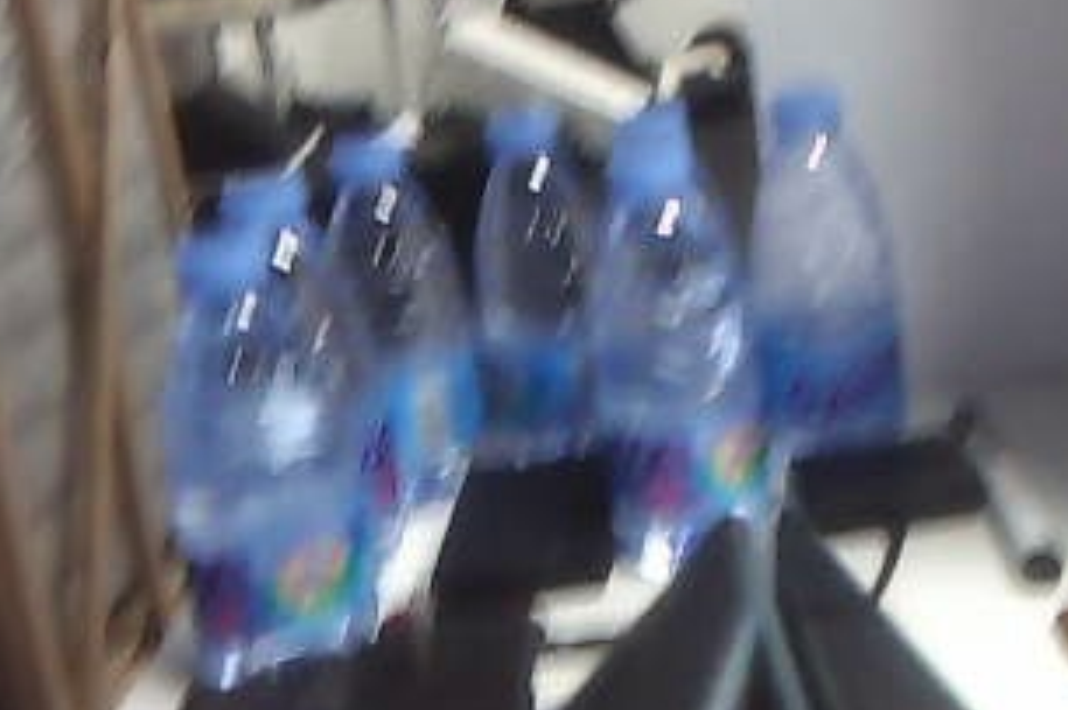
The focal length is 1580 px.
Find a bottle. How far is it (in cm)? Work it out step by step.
Pixel: (831, 327)
Endpoints: (806, 85), (840, 451)
Size in the image = sqrt((840 - 806)**2 + (451 - 85)**2) = 368 px
Real size ~ 16.5 cm
Depth = focal length * real size / size in the image = 1580 * 16.5 / 368 = 70.8 cm
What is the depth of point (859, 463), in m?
0.682
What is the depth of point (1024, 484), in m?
0.681
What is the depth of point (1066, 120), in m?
0.774
